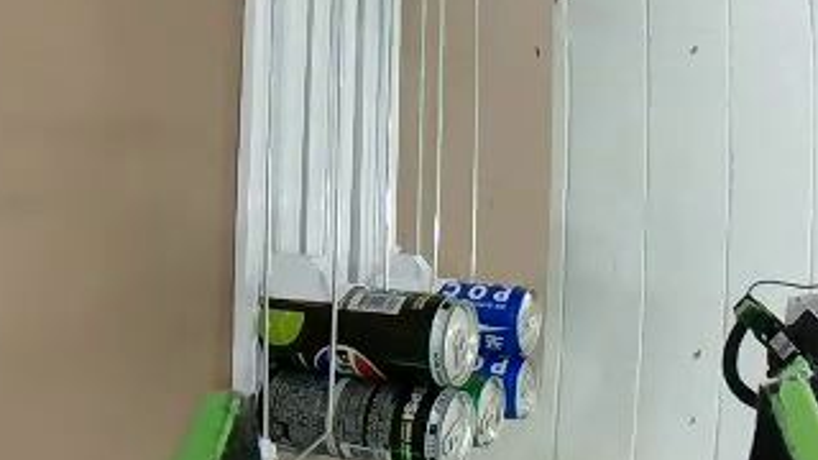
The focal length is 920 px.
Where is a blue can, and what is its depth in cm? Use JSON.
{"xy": [509, 310], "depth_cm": 68.4}
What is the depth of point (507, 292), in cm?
69.3
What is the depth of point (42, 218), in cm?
45.3
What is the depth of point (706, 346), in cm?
194.7
